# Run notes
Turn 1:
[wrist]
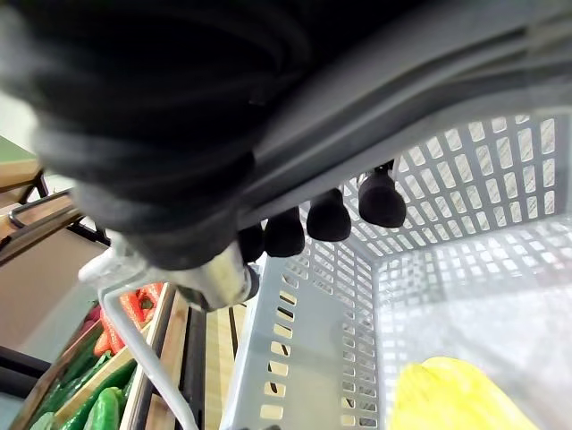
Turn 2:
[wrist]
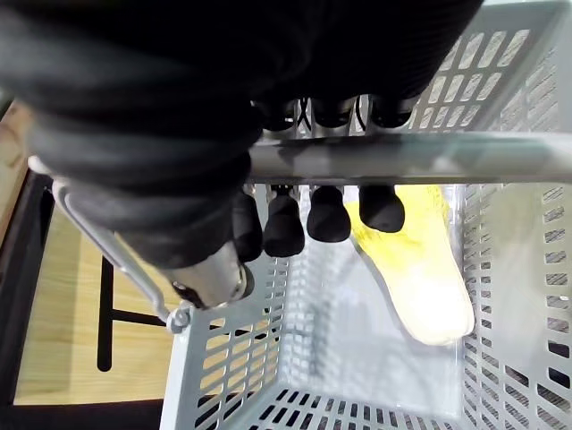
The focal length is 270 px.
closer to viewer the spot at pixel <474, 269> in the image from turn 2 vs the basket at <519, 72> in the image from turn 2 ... basket at <519, 72> in the image from turn 2
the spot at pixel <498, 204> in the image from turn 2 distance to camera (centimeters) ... 23
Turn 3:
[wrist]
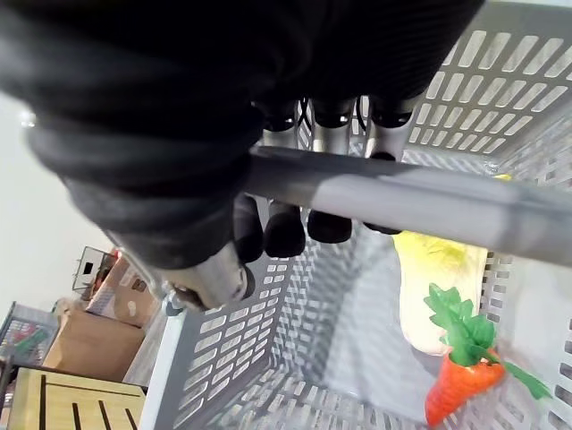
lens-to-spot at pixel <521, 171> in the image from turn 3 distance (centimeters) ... 25
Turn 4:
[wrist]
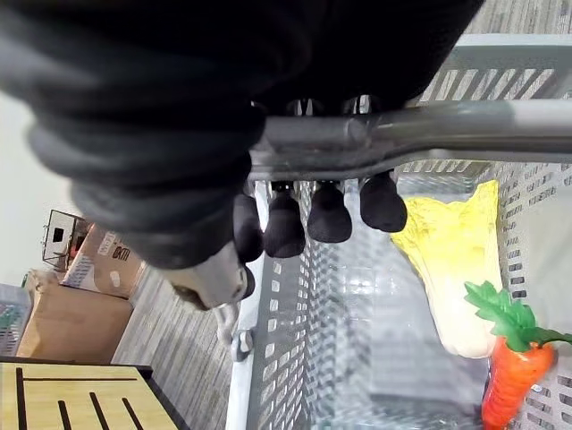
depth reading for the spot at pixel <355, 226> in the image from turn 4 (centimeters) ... 38
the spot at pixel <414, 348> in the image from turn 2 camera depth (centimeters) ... 30
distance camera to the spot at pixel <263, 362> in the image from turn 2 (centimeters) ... 31
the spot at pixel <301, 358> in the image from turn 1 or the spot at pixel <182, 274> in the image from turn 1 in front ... spot at pixel <182, 274> in the image from turn 1
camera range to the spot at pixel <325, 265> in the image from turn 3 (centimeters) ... 35
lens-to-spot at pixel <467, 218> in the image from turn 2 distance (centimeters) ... 29
